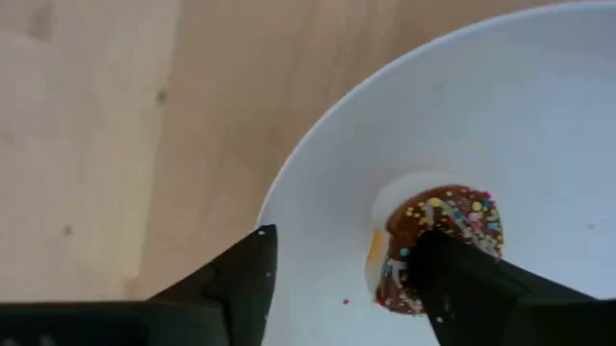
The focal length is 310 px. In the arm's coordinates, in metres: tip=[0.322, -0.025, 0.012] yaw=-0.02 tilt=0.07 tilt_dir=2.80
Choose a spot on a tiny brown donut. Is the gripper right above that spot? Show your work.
Tiny brown donut: at (406, 224)
Going straight down, the gripper lands at: (339, 226)
Offset right in the picture ≈ 0.021 m
Offset up in the picture ≈ 0.007 m
Picture right, in the arm's axes = (cos(yaw), sin(yaw)) = (cos(-0.02), sin(-0.02)) = (1.000, -0.020)
Picture up, in the arm's axes = (-sin(yaw), cos(yaw)) = (0.020, 1.000)
Move = offset right · picture right + offset up · picture up = 0.021 · (1.000, -0.020) + 0.007 · (0.020, 1.000) = (0.021, 0.007) m
Target = tip + move = (0.322, -0.025) + (0.021, 0.007) = (0.343, -0.018) m
Length of the move = √(0.021² + 0.007²) = 0.022 m
Lined up (within 0.02 m)? 0.022 ≥ 0.02, so no
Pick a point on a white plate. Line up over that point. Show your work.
White plate: at (540, 115)
Going straight down, the gripper lands at: (339, 226)
Offset right in the picture ≈ 0.060 m
Offset up in the picture ≈ 0.040 m
Picture right, in the arm's axes = (cos(yaw), sin(yaw)) = (cos(-0.02), sin(-0.02)) = (1.000, -0.020)
Picture up, in the arm's axes = (-sin(yaw), cos(yaw)) = (0.020, 1.000)
Move = offset right · picture right + offset up · picture up = 0.060 · (1.000, -0.020) + 0.040 · (0.020, 1.000) = (0.061, 0.039) m
Target = tip + move = (0.322, -0.025) + (0.061, 0.039) = (0.383, 0.014) m
Length of the move = √(0.061² + 0.039²) = 0.072 m
Lined up already (within 0.02 m)? 0.072 ≥ 0.02, so no
